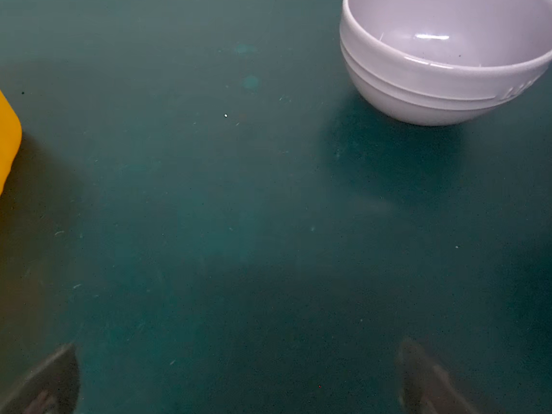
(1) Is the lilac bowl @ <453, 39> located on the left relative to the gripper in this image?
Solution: no
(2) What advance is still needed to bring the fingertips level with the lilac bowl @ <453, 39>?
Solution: Still 7.6 in.
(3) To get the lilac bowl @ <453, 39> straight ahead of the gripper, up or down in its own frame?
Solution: It's up in the gripper's frame.
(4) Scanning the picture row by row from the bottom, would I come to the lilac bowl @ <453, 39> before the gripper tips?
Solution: No.
